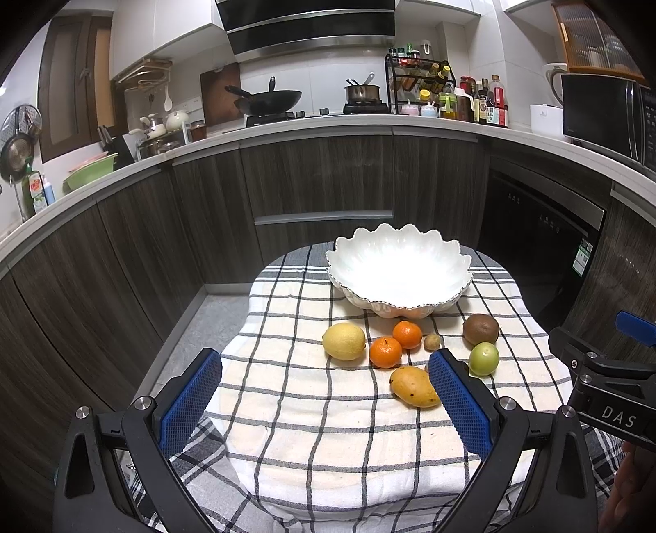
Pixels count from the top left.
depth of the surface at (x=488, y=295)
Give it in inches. 17.2
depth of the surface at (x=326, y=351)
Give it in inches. 13.8
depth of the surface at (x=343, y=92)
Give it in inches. 44.7
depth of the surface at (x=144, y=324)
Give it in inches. 31.7
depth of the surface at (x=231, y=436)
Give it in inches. 10.3
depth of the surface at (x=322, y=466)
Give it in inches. 8.9
